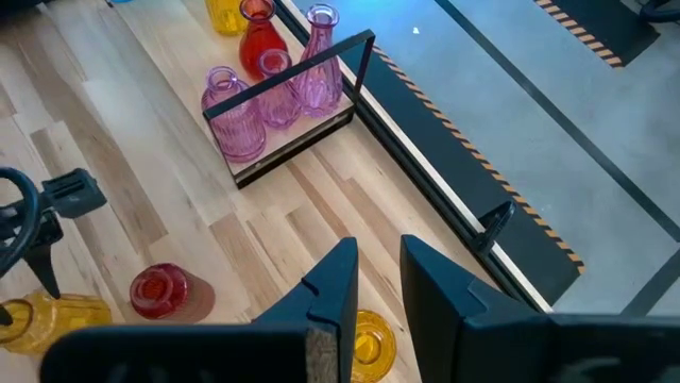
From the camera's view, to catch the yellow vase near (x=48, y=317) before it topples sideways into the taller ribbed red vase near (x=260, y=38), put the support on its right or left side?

right

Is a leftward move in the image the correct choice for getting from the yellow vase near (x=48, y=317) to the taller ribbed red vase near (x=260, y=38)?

no

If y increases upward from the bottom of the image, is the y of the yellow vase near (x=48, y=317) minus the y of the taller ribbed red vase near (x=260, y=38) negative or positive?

negative

